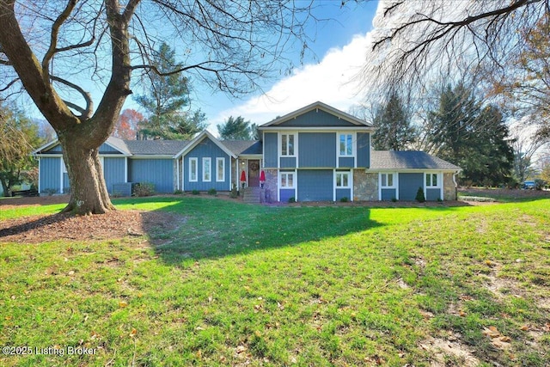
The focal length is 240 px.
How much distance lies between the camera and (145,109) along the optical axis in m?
9.16

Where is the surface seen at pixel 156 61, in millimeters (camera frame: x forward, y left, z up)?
(6699, 3265, 3372)

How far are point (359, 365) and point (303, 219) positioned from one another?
23.2ft

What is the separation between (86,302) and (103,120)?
5821mm

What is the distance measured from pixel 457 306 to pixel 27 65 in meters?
10.1

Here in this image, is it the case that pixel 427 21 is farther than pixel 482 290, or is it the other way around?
pixel 427 21

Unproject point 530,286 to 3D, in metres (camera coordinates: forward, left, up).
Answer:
(3.63, -3.83, -1.55)

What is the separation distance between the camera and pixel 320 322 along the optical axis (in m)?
2.98

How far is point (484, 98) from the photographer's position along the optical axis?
5.47 meters

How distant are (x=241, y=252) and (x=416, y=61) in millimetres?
5435

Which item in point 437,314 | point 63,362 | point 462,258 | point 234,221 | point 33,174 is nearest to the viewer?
point 63,362

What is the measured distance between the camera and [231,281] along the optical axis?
395 centimetres

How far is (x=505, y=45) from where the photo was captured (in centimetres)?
456

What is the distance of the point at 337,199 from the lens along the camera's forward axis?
17.3 metres

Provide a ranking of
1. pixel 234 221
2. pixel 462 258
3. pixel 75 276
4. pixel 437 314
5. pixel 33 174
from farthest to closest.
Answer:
pixel 33 174 > pixel 234 221 > pixel 462 258 > pixel 75 276 > pixel 437 314

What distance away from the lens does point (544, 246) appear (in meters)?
4.79

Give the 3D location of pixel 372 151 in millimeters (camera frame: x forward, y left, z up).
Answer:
(20562, -8272, 2696)

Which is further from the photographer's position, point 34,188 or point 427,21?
point 34,188

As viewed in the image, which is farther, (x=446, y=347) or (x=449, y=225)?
(x=449, y=225)

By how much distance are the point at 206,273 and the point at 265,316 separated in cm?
157

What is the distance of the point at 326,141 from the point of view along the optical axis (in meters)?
16.6

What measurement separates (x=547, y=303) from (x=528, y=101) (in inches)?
485

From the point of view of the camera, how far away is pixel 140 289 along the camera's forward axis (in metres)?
3.64
